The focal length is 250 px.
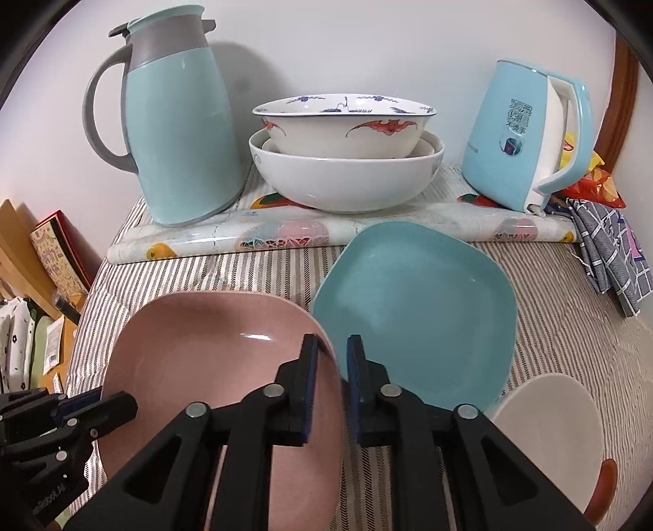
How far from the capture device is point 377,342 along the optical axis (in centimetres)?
16.4

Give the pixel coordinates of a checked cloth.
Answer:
(612, 253)

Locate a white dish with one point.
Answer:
(547,425)

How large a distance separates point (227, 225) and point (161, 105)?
0.441 ft

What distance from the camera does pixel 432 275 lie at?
19.5cm

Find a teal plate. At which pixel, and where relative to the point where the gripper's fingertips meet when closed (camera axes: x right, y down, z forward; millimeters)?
[416,310], offset (62, -12, 49)

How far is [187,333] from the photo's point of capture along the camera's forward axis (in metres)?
0.142

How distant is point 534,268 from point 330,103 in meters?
0.316

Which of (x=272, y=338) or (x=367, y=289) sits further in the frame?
(x=367, y=289)

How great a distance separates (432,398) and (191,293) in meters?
0.164

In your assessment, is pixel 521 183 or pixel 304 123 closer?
pixel 304 123

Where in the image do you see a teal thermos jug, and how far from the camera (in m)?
(179, 134), 0.171 m

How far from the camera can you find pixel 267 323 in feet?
0.452

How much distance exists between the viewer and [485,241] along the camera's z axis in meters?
0.226

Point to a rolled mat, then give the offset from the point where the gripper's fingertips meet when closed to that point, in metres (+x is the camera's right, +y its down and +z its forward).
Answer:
[285,237], offset (-0.039, -0.070, 0.075)

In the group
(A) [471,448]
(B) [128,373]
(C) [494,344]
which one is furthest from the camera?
(C) [494,344]

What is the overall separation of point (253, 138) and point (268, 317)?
0.184m

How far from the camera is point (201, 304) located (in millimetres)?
138

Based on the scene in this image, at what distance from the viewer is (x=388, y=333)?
0.168 meters

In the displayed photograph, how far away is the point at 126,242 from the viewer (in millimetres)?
208

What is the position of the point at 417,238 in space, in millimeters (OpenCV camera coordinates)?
(72, -33, 200)

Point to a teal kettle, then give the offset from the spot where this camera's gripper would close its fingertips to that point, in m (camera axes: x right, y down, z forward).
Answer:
[526,139], offset (0.225, -0.197, 0.061)

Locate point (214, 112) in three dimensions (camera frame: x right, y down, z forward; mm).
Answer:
(-113, -160, 184)
